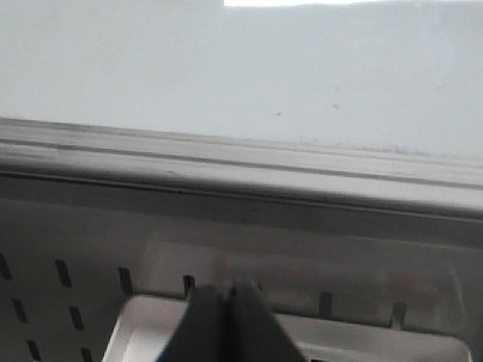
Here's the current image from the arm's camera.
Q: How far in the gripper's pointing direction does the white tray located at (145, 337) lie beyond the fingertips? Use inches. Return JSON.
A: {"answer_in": 7.6}
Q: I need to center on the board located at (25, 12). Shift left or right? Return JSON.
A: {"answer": "left"}
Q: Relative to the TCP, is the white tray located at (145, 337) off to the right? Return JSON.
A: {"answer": false}
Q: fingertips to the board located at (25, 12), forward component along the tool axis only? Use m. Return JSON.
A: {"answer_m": 0.166}
